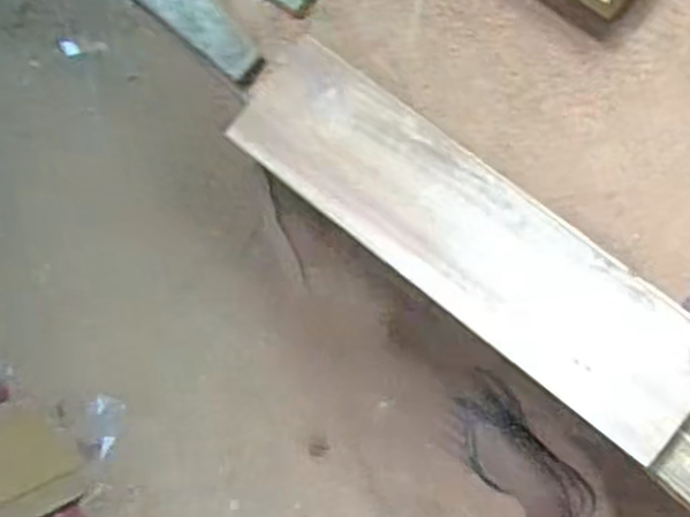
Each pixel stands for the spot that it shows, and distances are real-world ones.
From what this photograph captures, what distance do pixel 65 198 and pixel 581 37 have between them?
0.944 meters

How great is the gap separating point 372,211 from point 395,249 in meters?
0.035

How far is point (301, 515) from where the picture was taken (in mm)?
1380

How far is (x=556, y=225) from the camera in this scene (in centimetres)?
66.4

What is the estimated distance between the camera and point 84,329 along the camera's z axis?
1.439 meters

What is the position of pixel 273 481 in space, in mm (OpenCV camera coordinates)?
(-103, 351, 1400)

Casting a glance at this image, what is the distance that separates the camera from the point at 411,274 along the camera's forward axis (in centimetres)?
69.6

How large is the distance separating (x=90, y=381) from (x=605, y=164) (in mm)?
997

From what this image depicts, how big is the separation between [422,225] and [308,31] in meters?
0.207

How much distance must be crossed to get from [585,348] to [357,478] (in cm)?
80.0

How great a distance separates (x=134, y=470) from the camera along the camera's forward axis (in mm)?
1448

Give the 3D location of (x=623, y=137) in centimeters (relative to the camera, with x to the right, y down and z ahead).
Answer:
(22.4, -9.7, 68.1)

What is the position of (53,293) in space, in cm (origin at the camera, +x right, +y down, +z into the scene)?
(-42.2, 5.7, 143.7)

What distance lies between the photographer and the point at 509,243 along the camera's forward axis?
672 millimetres

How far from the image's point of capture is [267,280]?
1421 millimetres

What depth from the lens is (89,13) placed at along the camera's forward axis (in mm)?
1531

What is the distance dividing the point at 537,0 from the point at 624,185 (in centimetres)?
17.8

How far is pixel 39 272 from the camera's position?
1.431 metres
